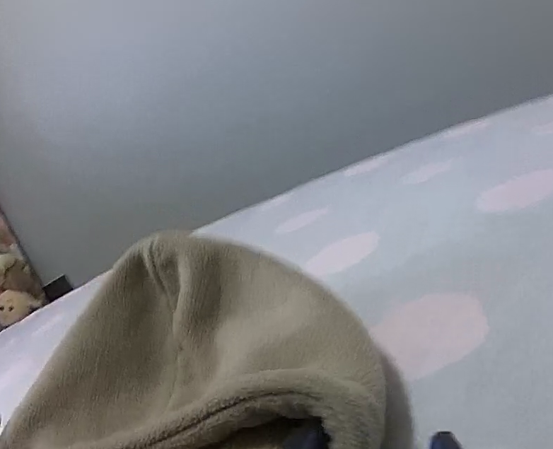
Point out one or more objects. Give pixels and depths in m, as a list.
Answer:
- grey wall (312,89): 1.471 m

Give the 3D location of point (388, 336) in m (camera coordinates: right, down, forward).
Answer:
(0.059, 0.059, 0.269)

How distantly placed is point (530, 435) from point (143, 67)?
1.647 meters

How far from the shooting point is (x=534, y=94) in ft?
4.208

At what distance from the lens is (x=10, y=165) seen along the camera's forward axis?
1.887m

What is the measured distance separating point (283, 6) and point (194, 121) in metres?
0.439

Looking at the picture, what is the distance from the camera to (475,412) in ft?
0.597

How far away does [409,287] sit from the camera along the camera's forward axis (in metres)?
0.311

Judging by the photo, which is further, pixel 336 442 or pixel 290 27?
pixel 290 27

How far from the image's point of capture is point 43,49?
5.514ft

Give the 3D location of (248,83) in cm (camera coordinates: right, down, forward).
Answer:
(-9.3, -41.9, 152.5)

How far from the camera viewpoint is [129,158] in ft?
5.666

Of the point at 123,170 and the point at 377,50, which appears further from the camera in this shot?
the point at 123,170

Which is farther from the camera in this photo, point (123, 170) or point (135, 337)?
point (123, 170)

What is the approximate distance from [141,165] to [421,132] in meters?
0.904

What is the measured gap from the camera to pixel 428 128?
140.7cm

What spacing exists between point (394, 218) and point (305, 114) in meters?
1.099

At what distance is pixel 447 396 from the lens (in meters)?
0.199
